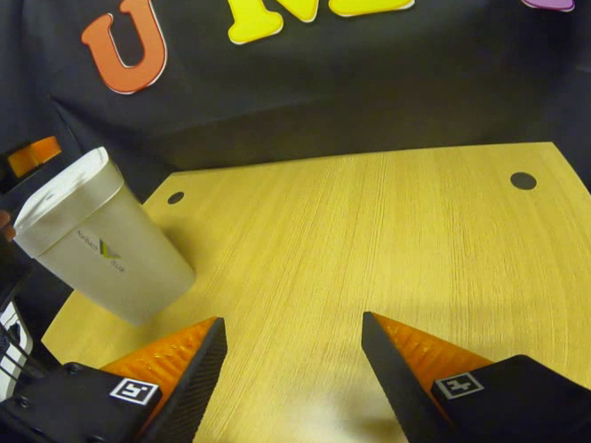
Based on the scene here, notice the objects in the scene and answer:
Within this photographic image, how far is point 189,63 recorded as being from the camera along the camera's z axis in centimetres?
52.8

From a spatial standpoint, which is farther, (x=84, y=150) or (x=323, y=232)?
(x=84, y=150)

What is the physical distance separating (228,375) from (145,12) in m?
0.842

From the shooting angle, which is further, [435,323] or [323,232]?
[323,232]

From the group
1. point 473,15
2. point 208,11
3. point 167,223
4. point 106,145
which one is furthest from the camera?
point 106,145

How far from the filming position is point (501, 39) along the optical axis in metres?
0.314

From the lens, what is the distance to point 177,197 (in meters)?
0.779

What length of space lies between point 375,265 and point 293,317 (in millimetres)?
150

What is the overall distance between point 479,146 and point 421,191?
22.4 centimetres

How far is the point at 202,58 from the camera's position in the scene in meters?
0.513

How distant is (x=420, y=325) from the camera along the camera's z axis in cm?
32.6

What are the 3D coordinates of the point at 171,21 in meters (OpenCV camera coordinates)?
(-0.283, -0.498, 0.441)

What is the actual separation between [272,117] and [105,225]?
1.483ft

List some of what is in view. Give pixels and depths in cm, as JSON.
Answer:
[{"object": "white garbage bin", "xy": [114, 257], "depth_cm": 36.3}, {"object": "wooden table", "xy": [398, 248], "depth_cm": 43.1}]

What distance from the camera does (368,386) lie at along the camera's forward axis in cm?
28.6

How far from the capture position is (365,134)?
60.4cm

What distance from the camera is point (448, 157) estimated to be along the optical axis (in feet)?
1.795

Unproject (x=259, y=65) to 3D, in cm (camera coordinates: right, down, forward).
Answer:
(-7.5, -36.8, 50.9)
